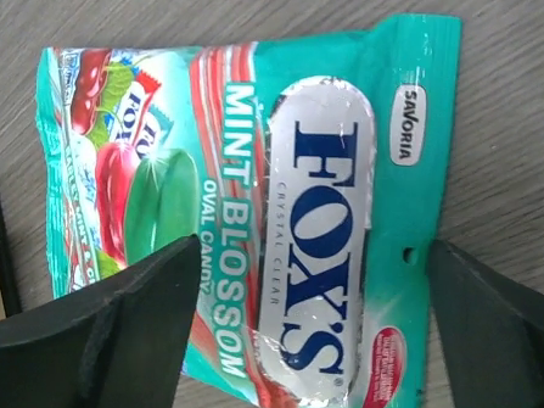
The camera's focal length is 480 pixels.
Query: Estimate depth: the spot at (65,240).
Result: Approximately 207 mm.
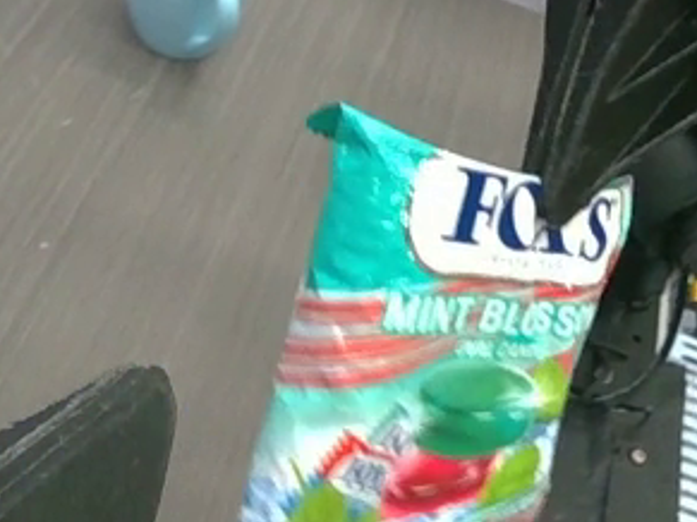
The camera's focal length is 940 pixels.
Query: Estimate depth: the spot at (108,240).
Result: Approximately 563 mm.
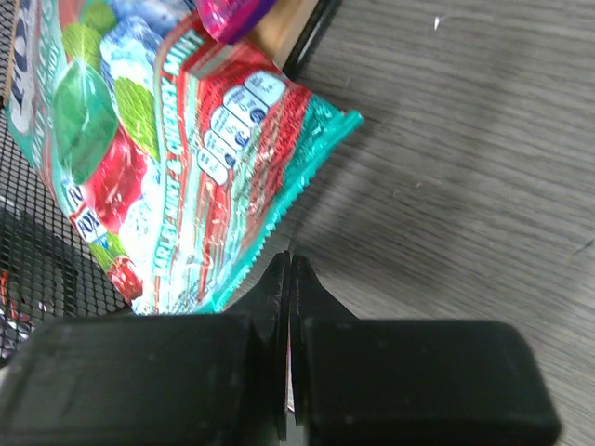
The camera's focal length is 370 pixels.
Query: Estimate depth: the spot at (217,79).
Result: Approximately 98 mm.
